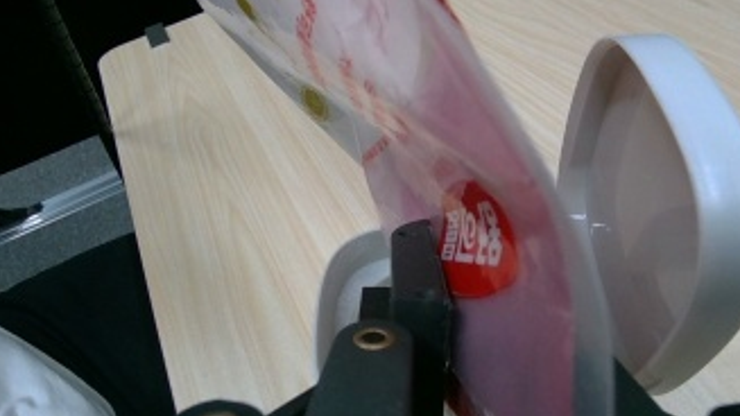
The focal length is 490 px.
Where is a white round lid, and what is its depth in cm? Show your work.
Pixel: (664, 191)
Endpoints: (611, 39), (719, 349)
Size in pixels = √((719 − 611)² + (349 − 39)²) = 328 px
Real size ≈ 6.9 cm
Depth = focal length × real size ÷ size in pixels = 490 × 6.9 ÷ 328 = 10.3 cm
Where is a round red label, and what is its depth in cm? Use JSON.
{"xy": [483, 276], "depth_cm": 8.1}
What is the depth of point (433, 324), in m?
0.085
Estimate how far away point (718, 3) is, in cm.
40.4
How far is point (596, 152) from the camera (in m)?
0.139
